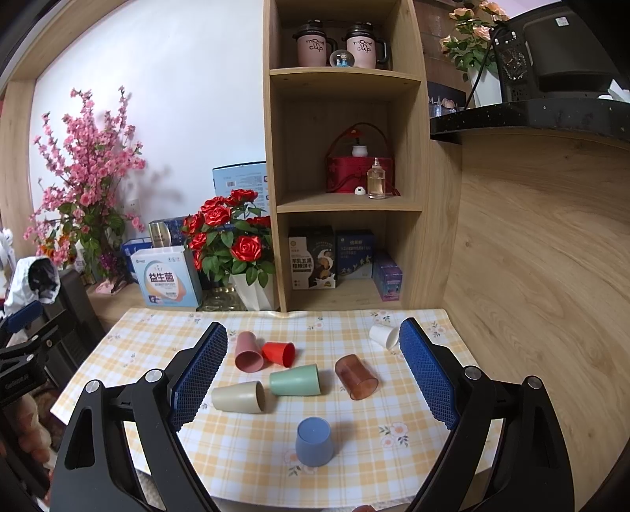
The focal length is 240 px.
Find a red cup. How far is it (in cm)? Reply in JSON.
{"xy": [280, 353], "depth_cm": 55.4}
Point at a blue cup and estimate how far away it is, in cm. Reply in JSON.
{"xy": [314, 441], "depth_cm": 29.9}
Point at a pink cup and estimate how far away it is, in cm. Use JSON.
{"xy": [248, 353], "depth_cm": 59.2}
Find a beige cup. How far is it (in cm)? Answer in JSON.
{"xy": [239, 397], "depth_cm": 42.4}
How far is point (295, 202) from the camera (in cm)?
67.8
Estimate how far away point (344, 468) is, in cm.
32.3
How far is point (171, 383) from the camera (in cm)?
6.9
